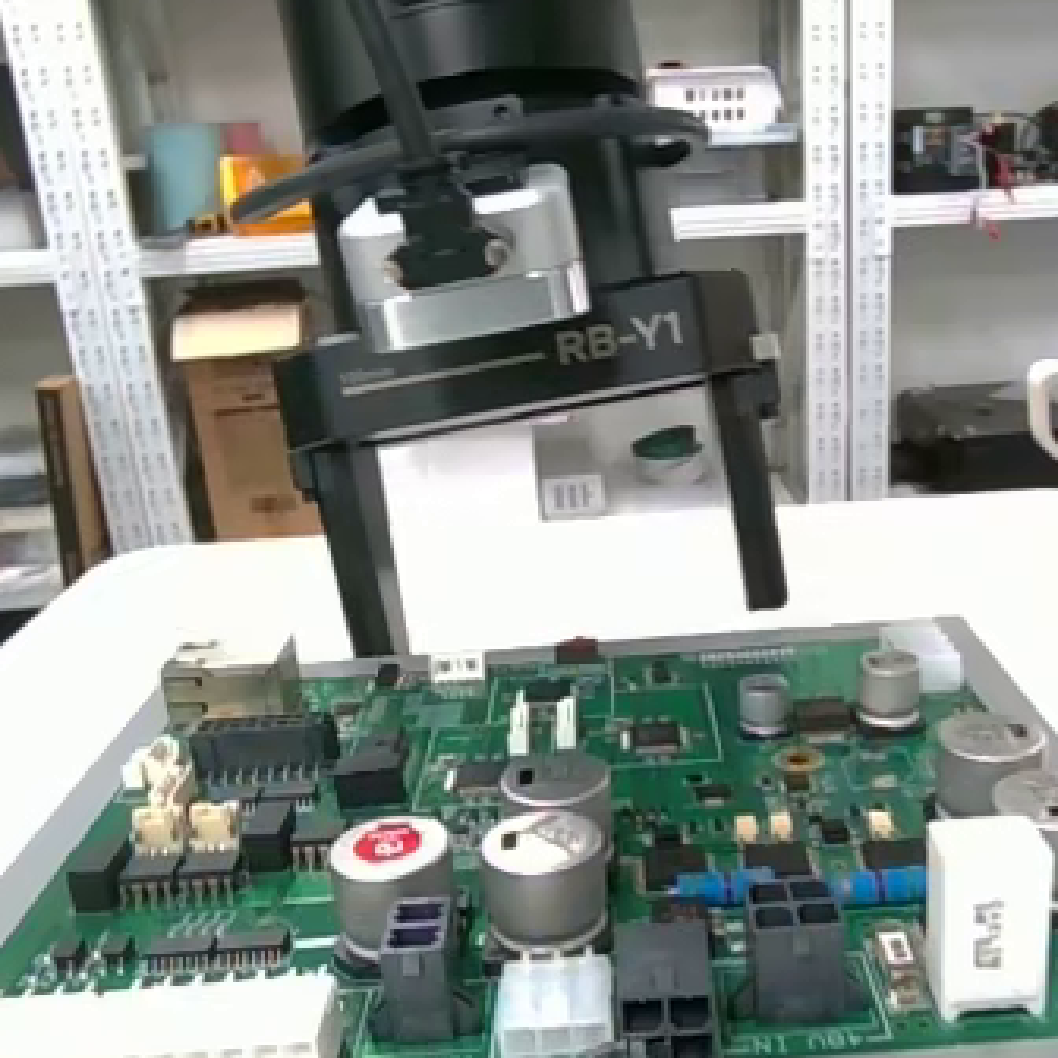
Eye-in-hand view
1. Is a leftward move in the image the correct choice for getting from the white connector at 256,1043 to the white relay block at 987,895?
no
2. Which way should I push the white relay block at 987,895 to get it closer to the white connector at 256,1043: left or right, from the camera's view?
left
